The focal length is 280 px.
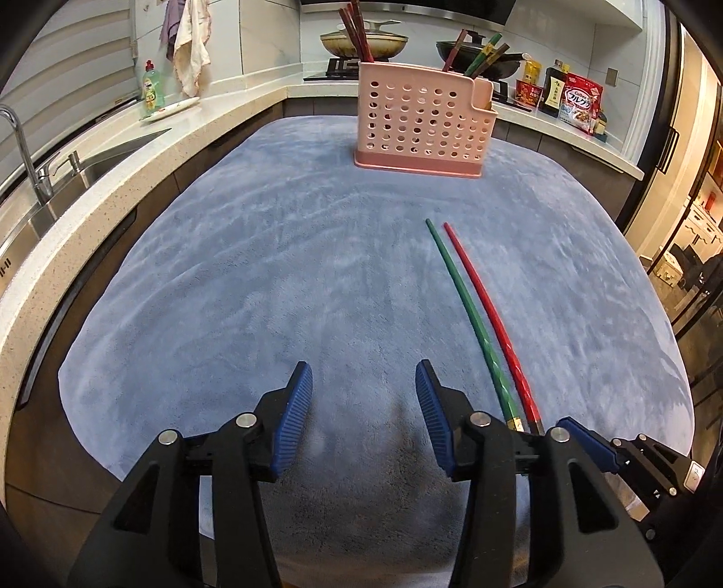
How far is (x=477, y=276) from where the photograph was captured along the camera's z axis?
222 mm

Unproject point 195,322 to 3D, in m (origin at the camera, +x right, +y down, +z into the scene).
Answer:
(-0.124, 0.022, 0.179)

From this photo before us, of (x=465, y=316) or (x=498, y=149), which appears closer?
(x=465, y=316)

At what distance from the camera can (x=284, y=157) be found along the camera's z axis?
0.362 metres

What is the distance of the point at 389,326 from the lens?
189 millimetres

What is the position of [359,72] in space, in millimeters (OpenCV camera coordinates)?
(-3, -258, 250)

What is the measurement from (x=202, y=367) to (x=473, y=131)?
390 mm

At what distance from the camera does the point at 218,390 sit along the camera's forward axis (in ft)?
0.494

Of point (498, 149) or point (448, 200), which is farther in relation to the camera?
point (498, 149)

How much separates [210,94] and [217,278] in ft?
2.742

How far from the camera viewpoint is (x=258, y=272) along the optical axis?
0.213m

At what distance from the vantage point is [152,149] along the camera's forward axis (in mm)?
296

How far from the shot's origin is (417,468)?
0.425 ft

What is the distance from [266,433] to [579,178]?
1.109 metres

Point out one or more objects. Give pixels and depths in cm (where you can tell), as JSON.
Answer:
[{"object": "dish soap bottle", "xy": [153, 91]}, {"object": "green chopstick", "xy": [470, 311], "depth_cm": 19.8}, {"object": "holder", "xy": [420, 121], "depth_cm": 29.3}, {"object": "tap", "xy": [27, 149]}]

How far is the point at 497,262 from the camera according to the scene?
239 mm

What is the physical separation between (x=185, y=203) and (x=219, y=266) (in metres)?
0.147

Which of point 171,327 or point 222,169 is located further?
point 222,169
